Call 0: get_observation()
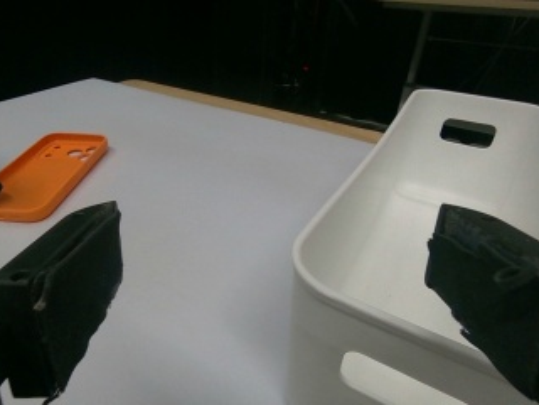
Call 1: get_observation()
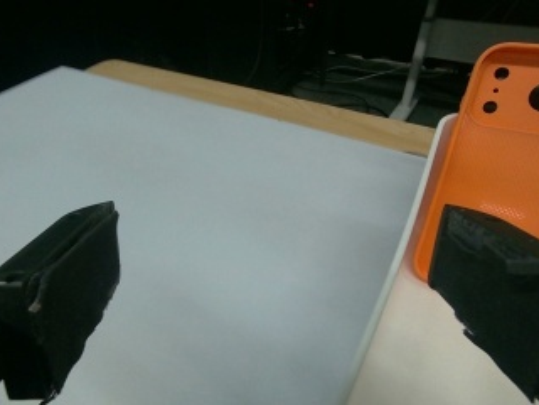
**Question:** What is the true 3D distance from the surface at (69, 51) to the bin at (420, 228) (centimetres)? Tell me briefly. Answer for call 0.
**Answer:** Around 126.9 cm.

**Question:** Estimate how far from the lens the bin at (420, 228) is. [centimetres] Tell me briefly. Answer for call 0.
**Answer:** Estimated at 31.2 cm.

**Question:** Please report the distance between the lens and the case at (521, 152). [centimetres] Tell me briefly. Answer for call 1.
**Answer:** I'd say 23.4 cm.

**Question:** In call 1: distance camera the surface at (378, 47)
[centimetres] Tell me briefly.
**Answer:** The surface at (378, 47) sits about 203.3 cm away.

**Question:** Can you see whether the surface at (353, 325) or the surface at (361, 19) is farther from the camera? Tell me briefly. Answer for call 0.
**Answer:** Probably the surface at (361, 19).

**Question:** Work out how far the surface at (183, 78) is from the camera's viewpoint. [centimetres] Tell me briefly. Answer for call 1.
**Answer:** That's 56.6 cm.

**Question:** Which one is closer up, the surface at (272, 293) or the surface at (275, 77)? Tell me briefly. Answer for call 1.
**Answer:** The surface at (272, 293) sits closer.

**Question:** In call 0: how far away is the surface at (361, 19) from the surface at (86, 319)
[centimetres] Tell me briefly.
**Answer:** Somewhere around 204.7 cm.

